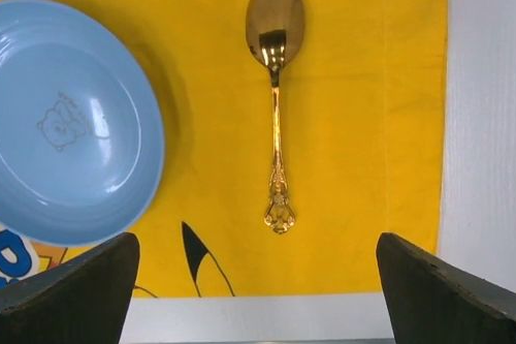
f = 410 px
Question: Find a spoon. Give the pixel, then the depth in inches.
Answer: (276, 24), 11.5 inches

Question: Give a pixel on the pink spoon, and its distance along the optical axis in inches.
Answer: I don't see a pink spoon.

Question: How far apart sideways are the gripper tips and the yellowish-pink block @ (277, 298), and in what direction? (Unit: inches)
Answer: The camera can't see the yellowish-pink block from here.

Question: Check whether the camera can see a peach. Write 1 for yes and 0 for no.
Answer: 0

